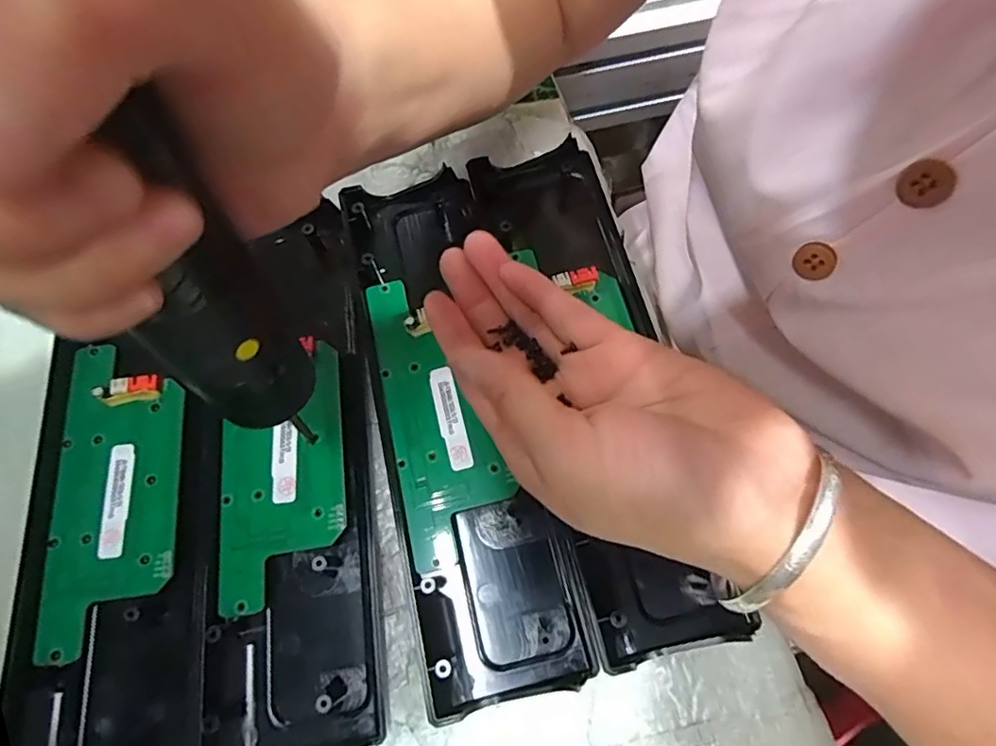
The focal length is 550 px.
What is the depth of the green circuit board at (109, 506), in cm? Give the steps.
Edges: (110, 344), (68, 664)
Actual size ≈ 14.3 cm
Size in the image = √((110 - 68)² + (664 - 344)²) = 323 px
Distance = focal length · actual size / size in the image = 550 · 14.3 / 323 = 24.3 cm
